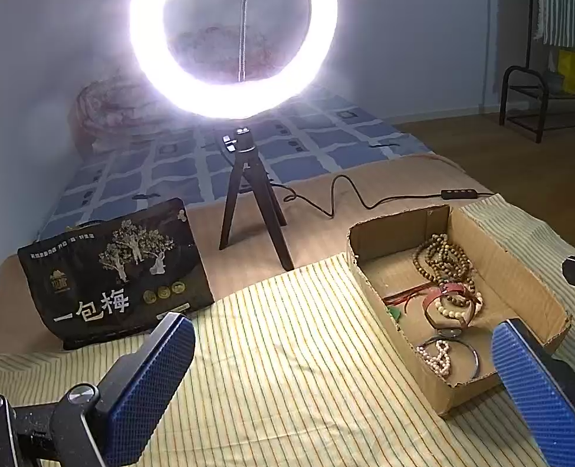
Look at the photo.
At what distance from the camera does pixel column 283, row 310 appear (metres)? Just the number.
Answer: 0.440
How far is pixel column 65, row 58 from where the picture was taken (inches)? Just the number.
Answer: 38.8
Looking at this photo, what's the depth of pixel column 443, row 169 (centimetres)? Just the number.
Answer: 70.5
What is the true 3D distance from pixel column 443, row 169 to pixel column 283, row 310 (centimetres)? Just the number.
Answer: 48.2
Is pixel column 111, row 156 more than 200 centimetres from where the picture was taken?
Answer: no
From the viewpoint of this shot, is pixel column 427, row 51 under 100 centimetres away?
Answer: no
